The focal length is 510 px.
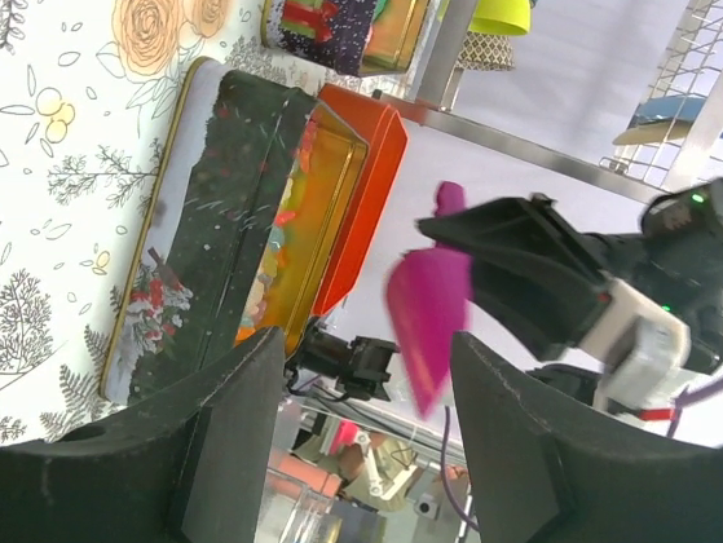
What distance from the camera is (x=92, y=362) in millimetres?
227

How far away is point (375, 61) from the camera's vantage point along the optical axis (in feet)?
1.253

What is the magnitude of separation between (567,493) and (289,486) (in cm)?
27.5

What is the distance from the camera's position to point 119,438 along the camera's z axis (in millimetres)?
68

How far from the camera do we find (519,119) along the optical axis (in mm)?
872

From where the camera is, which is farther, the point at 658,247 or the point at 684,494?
the point at 658,247

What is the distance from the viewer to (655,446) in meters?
0.062

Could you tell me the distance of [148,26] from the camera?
0.590 feet

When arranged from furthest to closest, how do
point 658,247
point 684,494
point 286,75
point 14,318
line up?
point 658,247
point 286,75
point 14,318
point 684,494

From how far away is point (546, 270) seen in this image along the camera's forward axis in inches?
12.61

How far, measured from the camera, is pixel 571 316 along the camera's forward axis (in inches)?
12.92

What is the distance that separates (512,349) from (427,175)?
37.4 cm

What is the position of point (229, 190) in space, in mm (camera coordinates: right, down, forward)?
(-56, -34, 216)

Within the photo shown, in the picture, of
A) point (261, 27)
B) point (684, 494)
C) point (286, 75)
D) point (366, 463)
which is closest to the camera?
point (684, 494)

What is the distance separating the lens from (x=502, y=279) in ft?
1.170

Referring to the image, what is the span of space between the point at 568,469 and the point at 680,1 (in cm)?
96.4

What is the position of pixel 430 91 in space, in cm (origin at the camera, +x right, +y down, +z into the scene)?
(7.7, -20.2, 56.9)

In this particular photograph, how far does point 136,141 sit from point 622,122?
0.850m

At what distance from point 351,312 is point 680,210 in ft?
2.530

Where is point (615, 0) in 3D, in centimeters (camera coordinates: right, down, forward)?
(40.3, -43.1, 79.5)

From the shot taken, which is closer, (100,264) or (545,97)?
(100,264)

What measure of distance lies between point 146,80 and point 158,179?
0.147 feet

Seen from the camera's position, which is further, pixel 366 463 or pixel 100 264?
pixel 366 463
